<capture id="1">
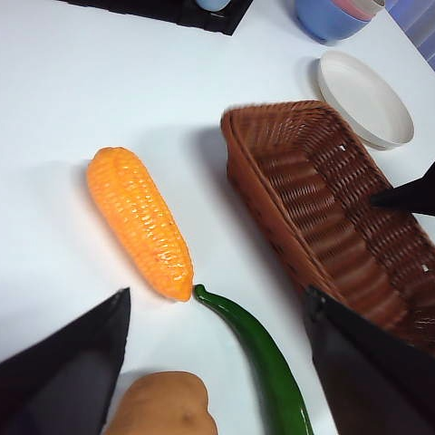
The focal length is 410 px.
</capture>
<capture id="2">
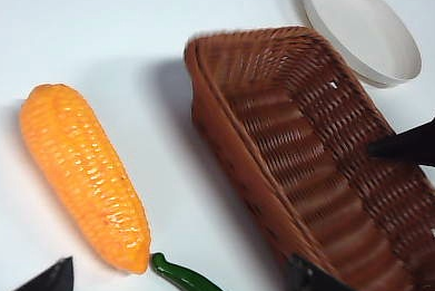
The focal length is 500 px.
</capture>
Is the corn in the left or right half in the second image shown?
Left.
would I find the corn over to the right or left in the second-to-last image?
Left.
